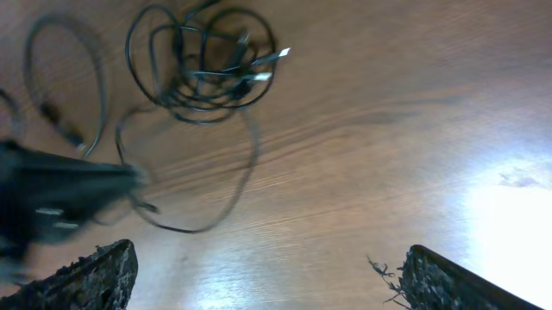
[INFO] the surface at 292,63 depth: 26.9 cm
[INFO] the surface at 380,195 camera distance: 27.9 cm
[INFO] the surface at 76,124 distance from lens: 37.5 cm
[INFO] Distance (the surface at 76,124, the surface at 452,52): 44.1 cm
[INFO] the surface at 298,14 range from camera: 25.5 cm
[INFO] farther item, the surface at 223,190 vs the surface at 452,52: The surface at 223,190
